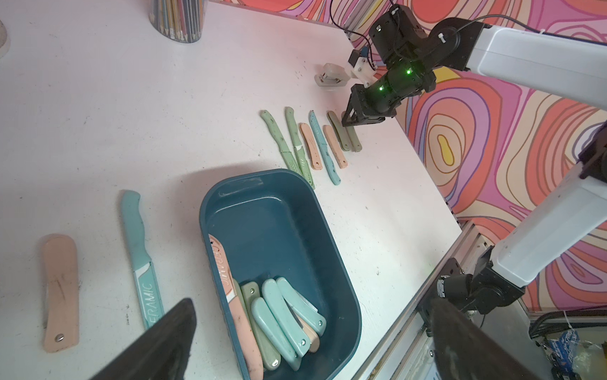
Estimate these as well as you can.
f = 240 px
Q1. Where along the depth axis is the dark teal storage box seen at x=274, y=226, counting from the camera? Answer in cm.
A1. 36.6 centimetres

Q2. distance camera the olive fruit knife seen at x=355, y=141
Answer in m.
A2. 0.546 metres

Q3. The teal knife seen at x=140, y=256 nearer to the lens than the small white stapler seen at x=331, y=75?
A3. yes

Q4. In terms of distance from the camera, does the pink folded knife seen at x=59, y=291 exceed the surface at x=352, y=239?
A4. no

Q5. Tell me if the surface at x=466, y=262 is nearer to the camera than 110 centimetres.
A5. yes

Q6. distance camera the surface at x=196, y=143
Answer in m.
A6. 0.359 metres

